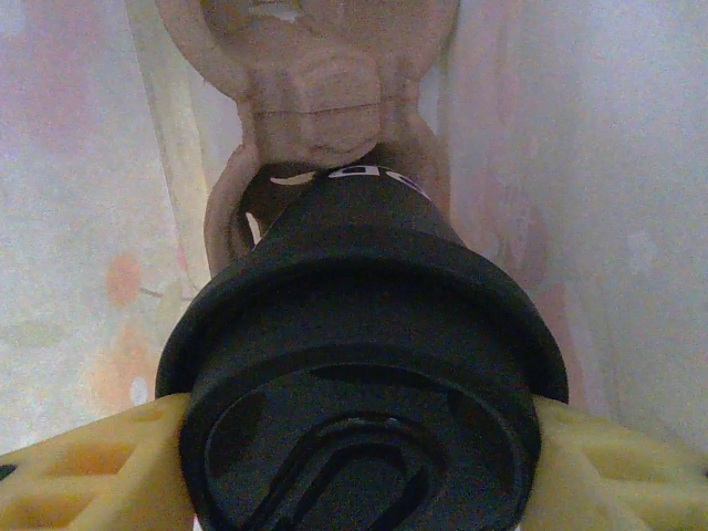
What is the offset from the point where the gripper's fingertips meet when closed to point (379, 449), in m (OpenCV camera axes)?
(0.003, -0.002, -0.019)

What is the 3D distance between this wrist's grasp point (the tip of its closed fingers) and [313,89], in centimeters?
10.8

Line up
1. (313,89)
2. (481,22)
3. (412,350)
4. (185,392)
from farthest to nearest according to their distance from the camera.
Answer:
(481,22)
(313,89)
(185,392)
(412,350)

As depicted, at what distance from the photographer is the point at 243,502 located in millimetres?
82

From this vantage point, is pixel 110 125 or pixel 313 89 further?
pixel 110 125

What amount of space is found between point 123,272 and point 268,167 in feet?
0.363

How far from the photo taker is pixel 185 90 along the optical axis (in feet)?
0.599

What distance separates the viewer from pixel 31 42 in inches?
6.77

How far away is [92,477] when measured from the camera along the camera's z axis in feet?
0.205

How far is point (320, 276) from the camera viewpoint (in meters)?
0.079

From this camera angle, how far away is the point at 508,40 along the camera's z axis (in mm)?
174

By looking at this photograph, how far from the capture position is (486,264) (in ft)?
0.272

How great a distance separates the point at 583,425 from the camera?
0.256 feet

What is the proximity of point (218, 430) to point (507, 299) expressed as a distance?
0.186ft

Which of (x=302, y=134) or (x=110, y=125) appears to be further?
(x=110, y=125)

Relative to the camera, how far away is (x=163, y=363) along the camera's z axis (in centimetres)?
8.6

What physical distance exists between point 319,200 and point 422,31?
85 mm

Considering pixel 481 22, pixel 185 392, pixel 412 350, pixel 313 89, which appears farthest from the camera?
pixel 481 22

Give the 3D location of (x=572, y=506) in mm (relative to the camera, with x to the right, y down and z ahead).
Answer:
(35, 39, 69)

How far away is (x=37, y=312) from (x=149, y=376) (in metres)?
0.067

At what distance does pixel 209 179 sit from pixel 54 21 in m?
0.082

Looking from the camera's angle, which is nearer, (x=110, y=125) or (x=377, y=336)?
(x=377, y=336)

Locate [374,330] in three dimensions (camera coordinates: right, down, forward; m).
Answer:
(0.004, 0.010, 0.068)

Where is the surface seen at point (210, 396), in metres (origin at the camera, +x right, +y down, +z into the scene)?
(-0.023, 0.021, 0.071)

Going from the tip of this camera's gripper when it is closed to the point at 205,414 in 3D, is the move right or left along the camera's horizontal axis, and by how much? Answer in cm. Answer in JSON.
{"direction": "left", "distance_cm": 2.6}

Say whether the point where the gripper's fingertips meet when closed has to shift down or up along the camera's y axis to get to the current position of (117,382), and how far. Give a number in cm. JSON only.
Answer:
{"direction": "down", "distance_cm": 3.4}

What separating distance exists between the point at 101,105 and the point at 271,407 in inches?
6.77
